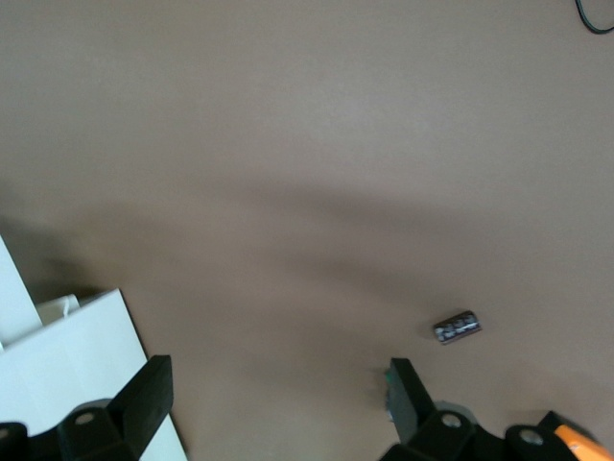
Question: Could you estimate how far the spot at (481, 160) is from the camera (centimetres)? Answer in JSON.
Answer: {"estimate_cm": 51.0}

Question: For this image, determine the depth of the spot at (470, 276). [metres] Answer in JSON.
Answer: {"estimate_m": 0.545}

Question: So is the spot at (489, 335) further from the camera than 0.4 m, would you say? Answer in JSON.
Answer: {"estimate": true}

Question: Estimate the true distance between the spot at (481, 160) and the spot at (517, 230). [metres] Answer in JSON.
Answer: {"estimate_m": 0.112}

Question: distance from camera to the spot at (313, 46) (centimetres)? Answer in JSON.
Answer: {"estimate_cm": 51.1}

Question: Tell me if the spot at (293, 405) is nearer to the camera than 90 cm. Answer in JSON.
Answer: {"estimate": true}

